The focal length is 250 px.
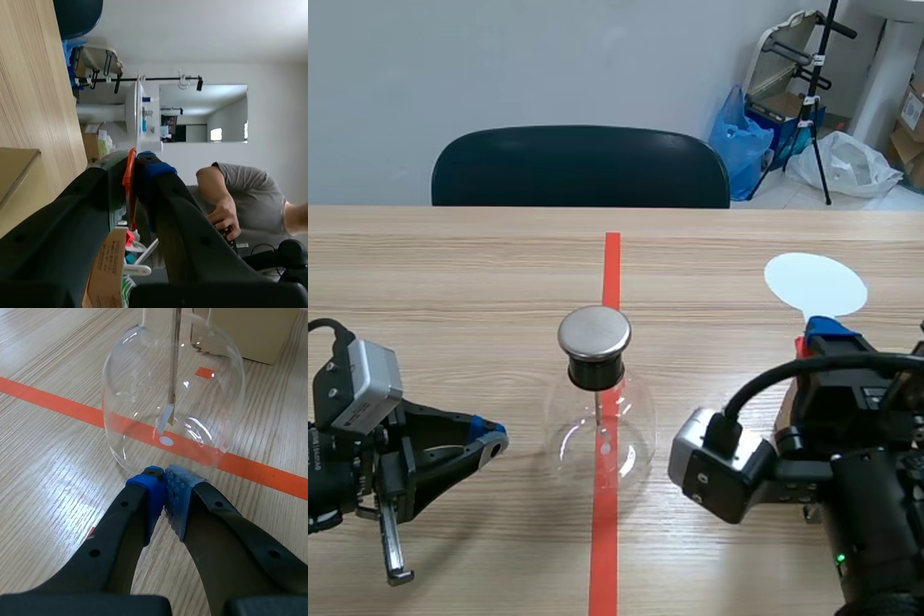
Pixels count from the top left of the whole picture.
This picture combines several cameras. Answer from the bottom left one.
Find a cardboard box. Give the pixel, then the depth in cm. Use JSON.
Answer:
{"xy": [245, 334], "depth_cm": 27.4}

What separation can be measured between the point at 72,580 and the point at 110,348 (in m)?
0.296

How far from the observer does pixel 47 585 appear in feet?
0.211

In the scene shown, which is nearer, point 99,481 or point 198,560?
point 198,560

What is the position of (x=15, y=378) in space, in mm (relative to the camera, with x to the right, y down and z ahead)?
(-149, -90, 266)

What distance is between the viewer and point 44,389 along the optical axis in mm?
255

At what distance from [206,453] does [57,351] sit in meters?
0.224

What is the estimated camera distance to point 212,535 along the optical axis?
10.2cm

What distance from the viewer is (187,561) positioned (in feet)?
0.503

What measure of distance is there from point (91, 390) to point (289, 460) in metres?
0.192

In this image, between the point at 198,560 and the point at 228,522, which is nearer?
the point at 228,522

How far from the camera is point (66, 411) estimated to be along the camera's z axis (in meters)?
0.233

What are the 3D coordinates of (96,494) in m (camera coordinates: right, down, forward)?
(-0.042, 0.024, 0.181)

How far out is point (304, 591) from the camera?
0.209 feet

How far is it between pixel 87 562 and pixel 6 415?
0.209m

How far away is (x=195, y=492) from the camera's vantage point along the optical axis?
11.4 cm

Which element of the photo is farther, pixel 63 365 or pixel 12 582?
pixel 63 365

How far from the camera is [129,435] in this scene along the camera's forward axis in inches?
8.28
